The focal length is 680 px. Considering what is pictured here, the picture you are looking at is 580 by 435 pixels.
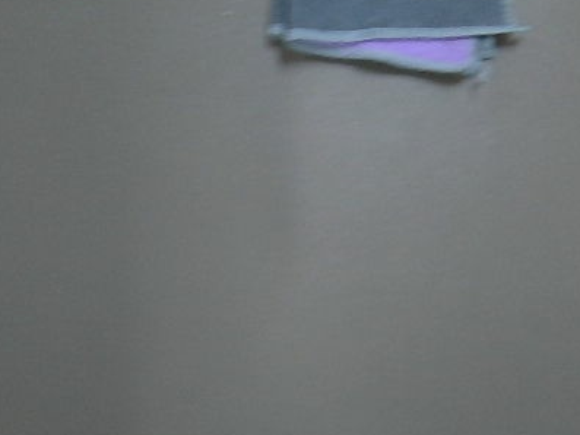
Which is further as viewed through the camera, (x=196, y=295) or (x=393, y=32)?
(x=393, y=32)

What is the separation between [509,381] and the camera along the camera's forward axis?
34.7cm

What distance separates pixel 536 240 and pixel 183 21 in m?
0.226

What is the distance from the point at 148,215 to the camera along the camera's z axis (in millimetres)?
356

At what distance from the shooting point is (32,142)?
1.182ft

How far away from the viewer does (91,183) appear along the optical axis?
357 mm

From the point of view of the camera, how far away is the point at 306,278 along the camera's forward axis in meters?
0.353

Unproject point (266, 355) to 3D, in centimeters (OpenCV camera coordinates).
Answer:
(-1.2, 7.1, 34.4)

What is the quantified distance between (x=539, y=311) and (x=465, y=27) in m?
0.161

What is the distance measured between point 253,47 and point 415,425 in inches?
8.66

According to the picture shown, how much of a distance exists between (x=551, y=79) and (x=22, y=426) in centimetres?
33.6

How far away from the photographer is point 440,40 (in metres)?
0.373

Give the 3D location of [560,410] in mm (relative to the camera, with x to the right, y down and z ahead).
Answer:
(142, 102, 345)

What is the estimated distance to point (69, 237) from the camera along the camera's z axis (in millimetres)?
351

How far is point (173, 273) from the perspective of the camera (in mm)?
350

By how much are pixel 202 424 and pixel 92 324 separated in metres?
0.075

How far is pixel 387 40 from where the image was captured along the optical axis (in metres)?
0.372

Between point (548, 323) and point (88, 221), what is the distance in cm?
24.8

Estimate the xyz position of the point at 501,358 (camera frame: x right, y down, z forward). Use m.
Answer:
(0.112, 0.074, 0.349)
